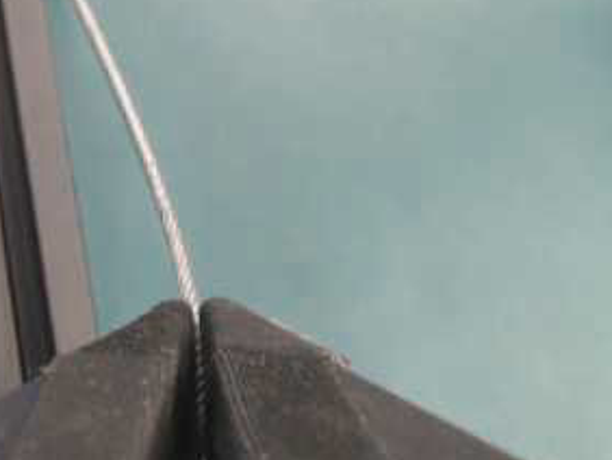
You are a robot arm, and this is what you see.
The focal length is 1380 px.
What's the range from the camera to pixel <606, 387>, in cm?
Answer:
Its depth is about 13.0 centimeters.
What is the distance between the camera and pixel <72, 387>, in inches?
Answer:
Roughly 3.8 inches.
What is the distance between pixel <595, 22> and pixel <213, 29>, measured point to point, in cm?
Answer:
8.7 centimeters
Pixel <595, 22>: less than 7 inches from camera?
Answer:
No
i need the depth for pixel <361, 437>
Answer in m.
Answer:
I'd estimate 0.083 meters.
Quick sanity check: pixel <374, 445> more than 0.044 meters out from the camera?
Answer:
Yes
